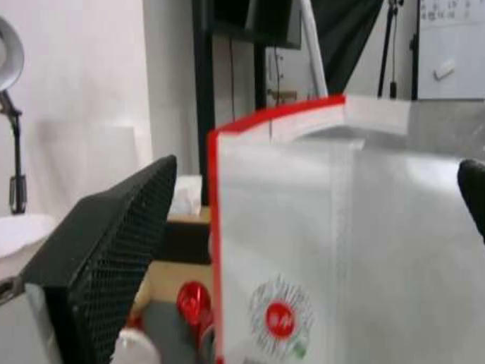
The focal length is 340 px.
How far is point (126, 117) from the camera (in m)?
0.861
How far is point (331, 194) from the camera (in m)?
0.202
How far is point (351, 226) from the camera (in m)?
0.200
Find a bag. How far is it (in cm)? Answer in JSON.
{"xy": [370, 278], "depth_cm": 20.1}
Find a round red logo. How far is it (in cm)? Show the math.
Pixel: (278, 320)
Opposite edges: (265, 322), (295, 318)
Size in pixels = sqrt((295 - 265)**2 + (322 - 318)**2) = 30 px
Actual size ~ 2.0 cm
Depth = focal length * actual size / size in pixels = 340 * 2.0 / 30 = 22.7 cm
